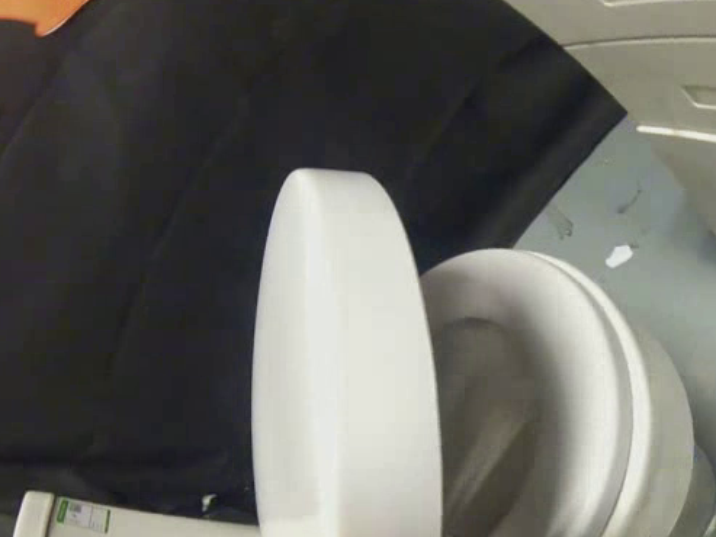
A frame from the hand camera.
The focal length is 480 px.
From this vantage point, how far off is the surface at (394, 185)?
35.9 inches
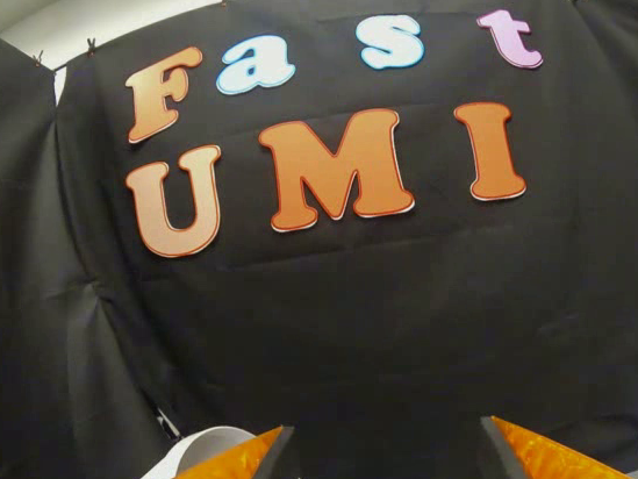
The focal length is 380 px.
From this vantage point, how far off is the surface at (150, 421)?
37.1 inches
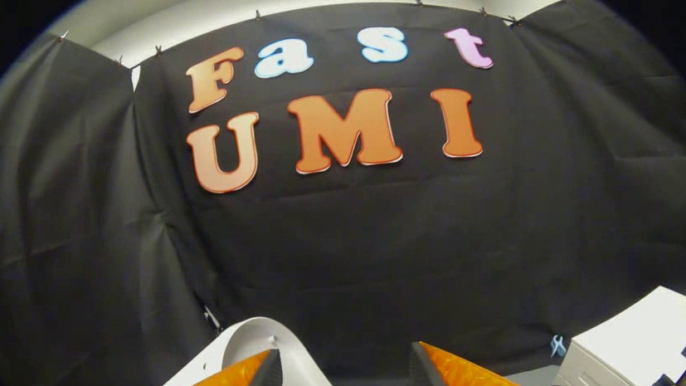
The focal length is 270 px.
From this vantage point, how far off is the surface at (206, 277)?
39.3 inches
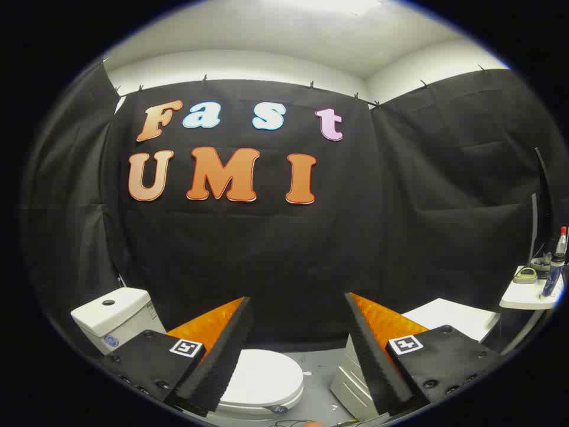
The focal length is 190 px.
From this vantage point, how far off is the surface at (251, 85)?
43.4 inches
